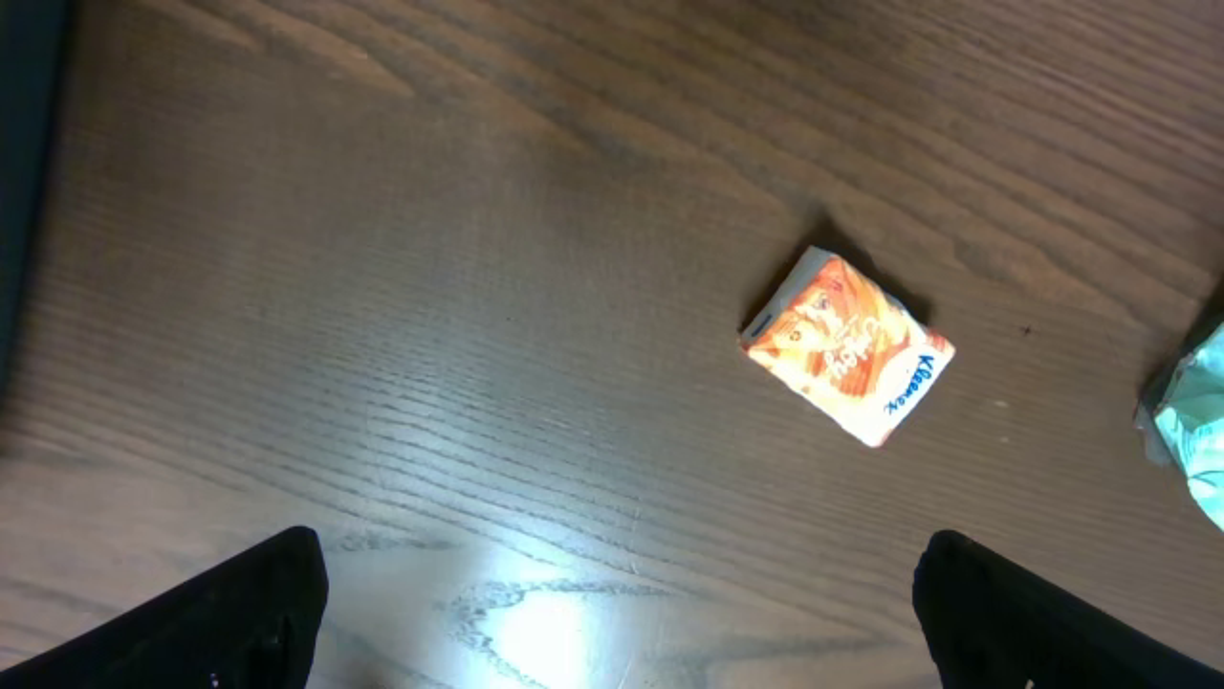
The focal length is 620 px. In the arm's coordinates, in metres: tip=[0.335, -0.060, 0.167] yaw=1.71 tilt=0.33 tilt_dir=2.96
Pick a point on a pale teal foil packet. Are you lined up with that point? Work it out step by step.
Pale teal foil packet: at (1188, 420)
Where the gripper would land: (571, 366)
Gap right in the picture: about 0.286 m
Gap up in the picture: about -0.025 m
Picture right, in the arm's axes = (cos(yaw), sin(yaw)) = (cos(1.71), sin(1.71)) = (-0.139, 0.990)
Picture up, in the arm's axes = (-sin(yaw), cos(yaw)) = (-0.990, -0.139)
Move = gap right * picture right + gap up * picture up = 0.286 * (-0.139, 0.990) + (-0.025) * (-0.990, -0.139) = (-0.015, 0.287) m
Target = tip + move = (0.335, -0.060) + (-0.015, 0.287) = (0.320, 0.227) m
Length of the move = sqrt((-0.015)^2 + 0.287^2) = 0.287 m
Lined up (within 0.02 m)? 0.287 >= 0.02, so no
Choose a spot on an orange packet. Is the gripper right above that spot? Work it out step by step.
Orange packet: at (834, 337)
Where the gripper would land: (571, 366)
Gap right in the picture: about 0.103 m
Gap up in the picture: about 0.016 m
Picture right, in the arm's axes = (cos(yaw), sin(yaw)) = (cos(1.71), sin(1.71)) = (-0.139, 0.990)
Picture up, in the arm's axes = (-sin(yaw), cos(yaw)) = (-0.990, -0.139)
Move = gap right * picture right + gap up * picture up = 0.103 * (-0.139, 0.990) + 0.016 * (-0.990, -0.139) = (-0.030, 0.100) m
Target = tip + move = (0.335, -0.060) + (-0.030, 0.100) = (0.305, 0.040) m
Length of the move = sqrt((-0.030)^2 + 0.100^2) = 0.104 m
Lined up (within 0.02 m)? 0.104 >= 0.02, so no
